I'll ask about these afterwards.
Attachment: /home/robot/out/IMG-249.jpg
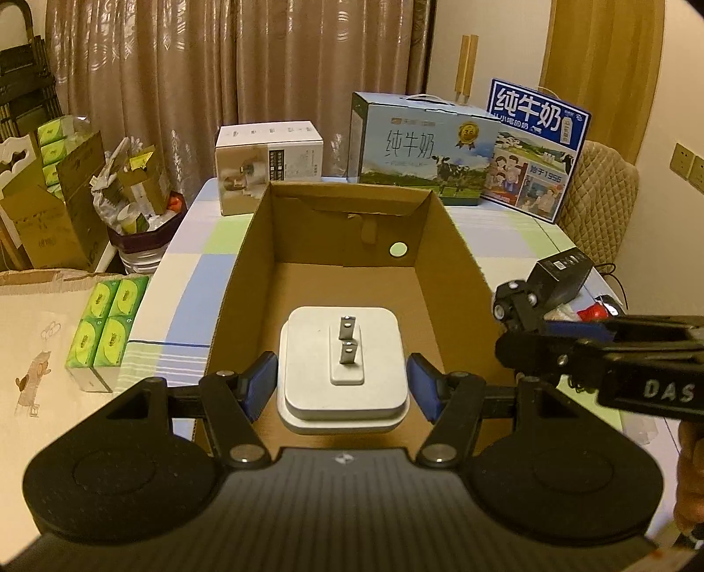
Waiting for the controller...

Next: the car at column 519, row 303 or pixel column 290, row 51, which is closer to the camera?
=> The car at column 519, row 303
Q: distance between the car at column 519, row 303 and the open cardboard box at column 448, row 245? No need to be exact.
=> Around 20 cm
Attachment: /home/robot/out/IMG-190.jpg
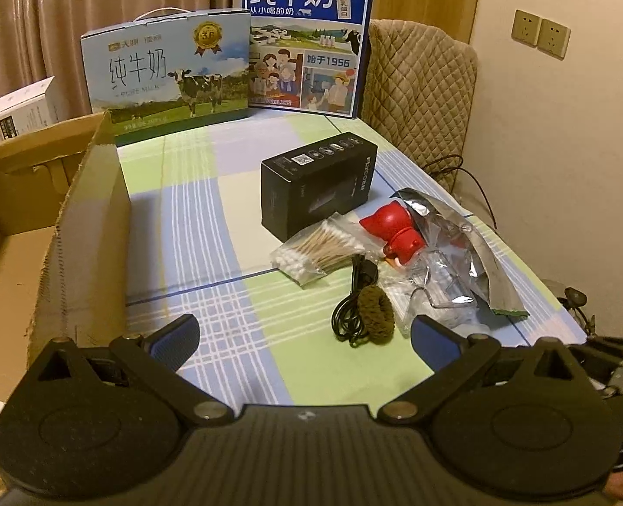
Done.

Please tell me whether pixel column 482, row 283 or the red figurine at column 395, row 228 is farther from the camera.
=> The red figurine at column 395, row 228
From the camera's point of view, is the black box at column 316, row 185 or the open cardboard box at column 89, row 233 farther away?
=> The black box
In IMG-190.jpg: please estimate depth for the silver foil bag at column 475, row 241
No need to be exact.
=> Around 27 cm
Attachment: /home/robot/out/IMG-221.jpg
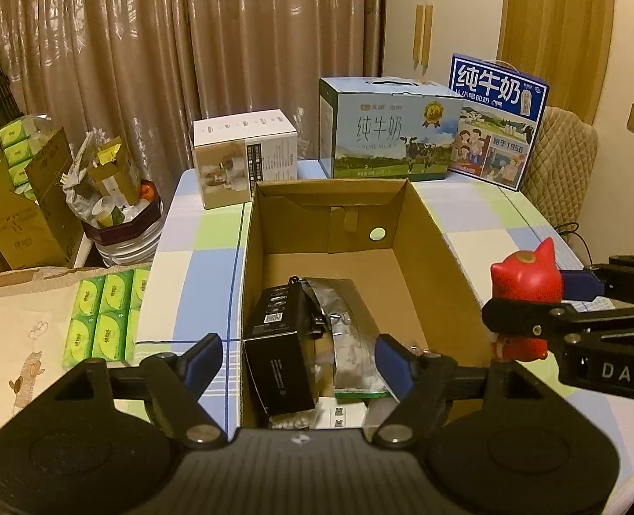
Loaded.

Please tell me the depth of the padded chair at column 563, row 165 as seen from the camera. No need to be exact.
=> Around 76 cm
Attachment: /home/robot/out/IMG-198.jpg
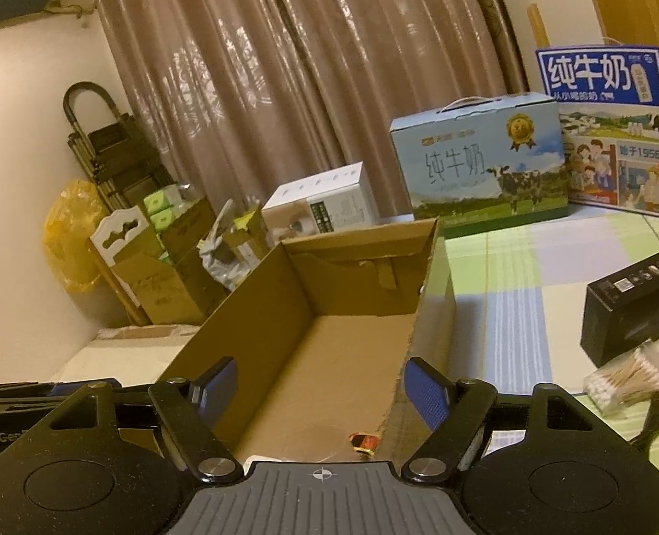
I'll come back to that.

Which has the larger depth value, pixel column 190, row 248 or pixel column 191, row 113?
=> Pixel column 191, row 113
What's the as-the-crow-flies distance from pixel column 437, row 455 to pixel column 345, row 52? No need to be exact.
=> Around 154 cm
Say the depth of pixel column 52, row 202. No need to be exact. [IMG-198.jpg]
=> Around 128 cm
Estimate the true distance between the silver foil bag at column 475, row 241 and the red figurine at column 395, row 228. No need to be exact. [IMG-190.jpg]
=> Around 8 cm
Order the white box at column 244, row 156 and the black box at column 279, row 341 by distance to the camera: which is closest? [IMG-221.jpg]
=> The black box
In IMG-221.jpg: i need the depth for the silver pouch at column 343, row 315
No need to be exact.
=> Around 35 cm
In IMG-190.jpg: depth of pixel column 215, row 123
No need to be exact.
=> Around 52 cm
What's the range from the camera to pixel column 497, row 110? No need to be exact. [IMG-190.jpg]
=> Around 73 cm
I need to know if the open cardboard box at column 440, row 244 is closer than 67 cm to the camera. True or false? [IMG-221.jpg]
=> True
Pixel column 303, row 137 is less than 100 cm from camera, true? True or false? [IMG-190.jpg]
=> True
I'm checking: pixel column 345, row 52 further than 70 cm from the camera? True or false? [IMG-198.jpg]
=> True
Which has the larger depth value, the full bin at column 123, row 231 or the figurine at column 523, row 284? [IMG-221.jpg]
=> The full bin
